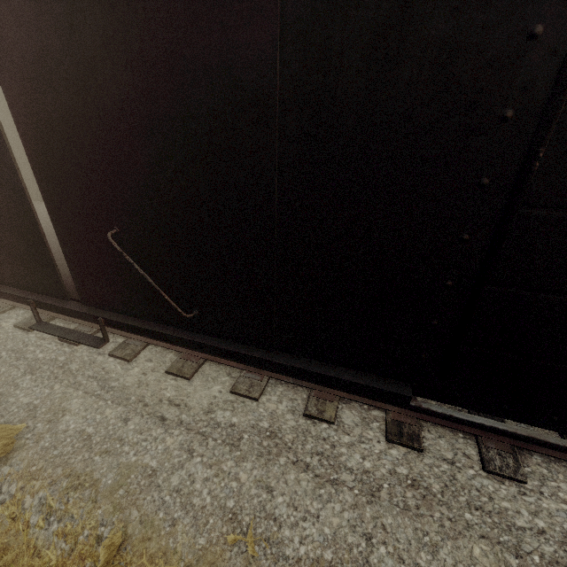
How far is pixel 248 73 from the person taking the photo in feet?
5.70

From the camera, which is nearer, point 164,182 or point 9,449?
point 164,182

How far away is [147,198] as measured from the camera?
2383mm

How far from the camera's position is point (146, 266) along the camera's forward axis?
2.74 meters

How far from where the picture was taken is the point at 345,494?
2.93 meters

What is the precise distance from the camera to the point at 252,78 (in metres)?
1.74

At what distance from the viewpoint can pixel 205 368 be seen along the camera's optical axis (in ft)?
13.8

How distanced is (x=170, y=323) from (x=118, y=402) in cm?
173

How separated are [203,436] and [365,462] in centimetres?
190

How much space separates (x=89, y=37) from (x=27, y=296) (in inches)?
119

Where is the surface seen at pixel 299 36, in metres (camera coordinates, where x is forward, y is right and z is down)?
(1.60, 0.09, -1.39)

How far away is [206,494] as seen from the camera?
290 centimetres

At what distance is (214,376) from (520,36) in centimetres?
426

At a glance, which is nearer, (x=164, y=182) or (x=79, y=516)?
(x=164, y=182)

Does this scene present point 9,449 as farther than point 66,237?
Yes

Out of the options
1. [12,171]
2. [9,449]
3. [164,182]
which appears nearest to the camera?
[164,182]

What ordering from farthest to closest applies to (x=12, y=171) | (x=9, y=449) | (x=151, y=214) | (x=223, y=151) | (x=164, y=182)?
(x=9, y=449)
(x=12, y=171)
(x=151, y=214)
(x=164, y=182)
(x=223, y=151)

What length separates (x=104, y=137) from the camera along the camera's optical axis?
7.38 feet

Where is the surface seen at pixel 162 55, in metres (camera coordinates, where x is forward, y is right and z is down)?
(1.84, -0.79, -1.48)

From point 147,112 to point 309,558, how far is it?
388 cm

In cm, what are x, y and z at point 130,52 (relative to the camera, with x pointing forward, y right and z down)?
(190, -102, -154)

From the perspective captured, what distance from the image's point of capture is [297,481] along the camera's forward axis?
3.03 meters

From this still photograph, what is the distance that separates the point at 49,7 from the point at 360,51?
2.14 metres
